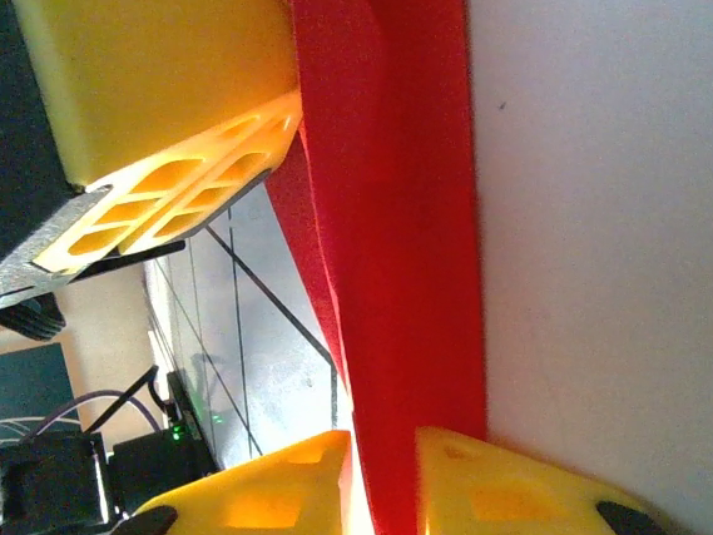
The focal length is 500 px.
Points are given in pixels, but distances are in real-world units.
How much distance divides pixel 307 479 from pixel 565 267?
0.155 ft

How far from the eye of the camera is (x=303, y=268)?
143 millimetres

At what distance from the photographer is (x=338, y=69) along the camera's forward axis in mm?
81

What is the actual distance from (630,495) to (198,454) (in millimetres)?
407

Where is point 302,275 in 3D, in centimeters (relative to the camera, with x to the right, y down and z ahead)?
(-1.6, 0.2, 14.6)

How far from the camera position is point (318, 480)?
70 millimetres

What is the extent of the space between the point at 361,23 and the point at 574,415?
69 mm

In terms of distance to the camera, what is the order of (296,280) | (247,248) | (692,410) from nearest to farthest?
(692,410) < (296,280) < (247,248)

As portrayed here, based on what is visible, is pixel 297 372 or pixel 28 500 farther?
pixel 28 500

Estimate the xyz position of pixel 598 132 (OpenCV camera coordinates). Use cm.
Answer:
(3.0, -1.7, 6.0)

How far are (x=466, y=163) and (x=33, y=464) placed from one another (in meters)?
0.420

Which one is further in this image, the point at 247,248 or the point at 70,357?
the point at 70,357

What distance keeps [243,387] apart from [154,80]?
205 mm

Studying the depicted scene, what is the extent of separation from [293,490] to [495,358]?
3.9 cm

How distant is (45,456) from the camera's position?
1.235 feet

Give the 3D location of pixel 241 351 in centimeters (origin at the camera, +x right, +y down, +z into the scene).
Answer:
(-5.7, 4.1, 24.6)

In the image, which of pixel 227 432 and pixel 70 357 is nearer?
pixel 227 432

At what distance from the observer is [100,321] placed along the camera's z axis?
674mm

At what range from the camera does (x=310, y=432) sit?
17.5 centimetres

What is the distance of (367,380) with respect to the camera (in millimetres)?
93

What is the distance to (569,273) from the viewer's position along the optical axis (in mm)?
67

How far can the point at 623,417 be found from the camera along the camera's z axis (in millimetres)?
64

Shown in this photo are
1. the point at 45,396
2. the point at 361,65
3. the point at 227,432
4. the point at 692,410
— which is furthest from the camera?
the point at 45,396
